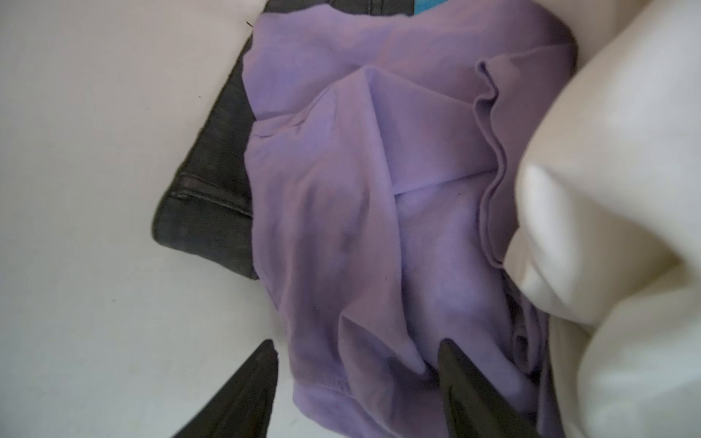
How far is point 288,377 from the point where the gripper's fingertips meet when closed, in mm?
83

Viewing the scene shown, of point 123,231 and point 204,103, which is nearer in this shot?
point 123,231

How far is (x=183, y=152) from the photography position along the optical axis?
0.520 ft

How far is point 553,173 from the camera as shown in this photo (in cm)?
5.6

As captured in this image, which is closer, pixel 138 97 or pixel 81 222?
pixel 81 222

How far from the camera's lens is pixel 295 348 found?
0.399 feet

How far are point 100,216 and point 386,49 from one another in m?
0.179

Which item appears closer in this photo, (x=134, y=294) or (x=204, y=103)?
(x=134, y=294)

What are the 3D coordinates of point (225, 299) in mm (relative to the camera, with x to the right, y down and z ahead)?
(-79, 49, 149)

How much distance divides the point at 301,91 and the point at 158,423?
7.16 inches

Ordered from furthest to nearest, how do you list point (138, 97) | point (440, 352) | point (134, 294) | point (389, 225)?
point (138, 97), point (134, 294), point (389, 225), point (440, 352)

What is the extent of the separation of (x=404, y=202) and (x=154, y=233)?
12.6 centimetres

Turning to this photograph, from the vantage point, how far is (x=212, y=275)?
14.9cm

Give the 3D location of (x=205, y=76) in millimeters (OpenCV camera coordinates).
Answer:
(-110, -93, 179)

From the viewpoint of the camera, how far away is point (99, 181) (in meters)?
0.137

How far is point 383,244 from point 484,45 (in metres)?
0.099

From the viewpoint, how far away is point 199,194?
0.129 m

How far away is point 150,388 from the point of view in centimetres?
12.5

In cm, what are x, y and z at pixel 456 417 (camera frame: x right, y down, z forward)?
(2.4, 4.6, 5.9)

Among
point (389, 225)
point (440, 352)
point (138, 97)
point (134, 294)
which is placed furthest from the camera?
point (138, 97)

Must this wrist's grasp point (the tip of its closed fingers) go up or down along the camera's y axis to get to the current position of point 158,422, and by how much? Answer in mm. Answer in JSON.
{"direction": "down", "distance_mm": 48}

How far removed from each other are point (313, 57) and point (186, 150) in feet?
0.324

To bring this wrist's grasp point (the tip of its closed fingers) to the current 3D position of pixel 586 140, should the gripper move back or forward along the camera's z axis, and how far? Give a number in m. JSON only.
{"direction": "back", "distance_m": 0.045}

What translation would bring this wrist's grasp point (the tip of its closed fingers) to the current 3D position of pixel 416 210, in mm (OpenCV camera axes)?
(29, -51, 21)

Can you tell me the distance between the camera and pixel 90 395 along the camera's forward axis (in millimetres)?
115

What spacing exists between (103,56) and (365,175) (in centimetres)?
18.4

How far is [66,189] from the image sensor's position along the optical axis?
13.1cm
